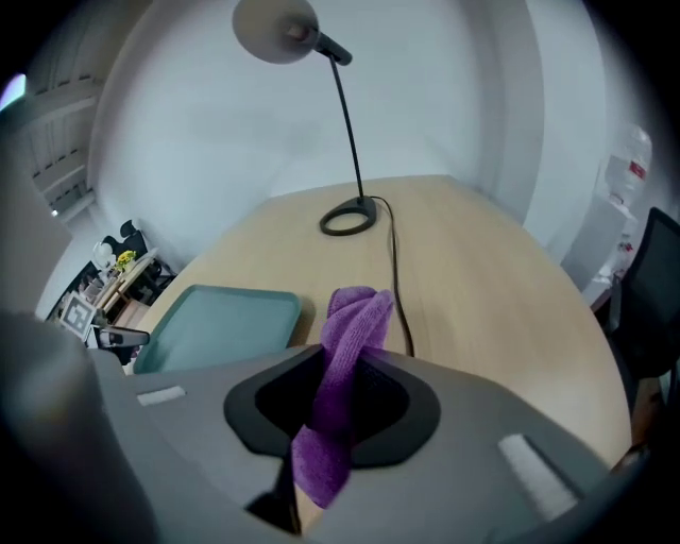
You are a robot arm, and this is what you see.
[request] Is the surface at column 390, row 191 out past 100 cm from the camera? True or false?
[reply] False
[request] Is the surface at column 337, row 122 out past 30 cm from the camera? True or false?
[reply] True
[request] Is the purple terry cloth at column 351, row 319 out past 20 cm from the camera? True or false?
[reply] False
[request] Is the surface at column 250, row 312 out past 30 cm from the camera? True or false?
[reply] False
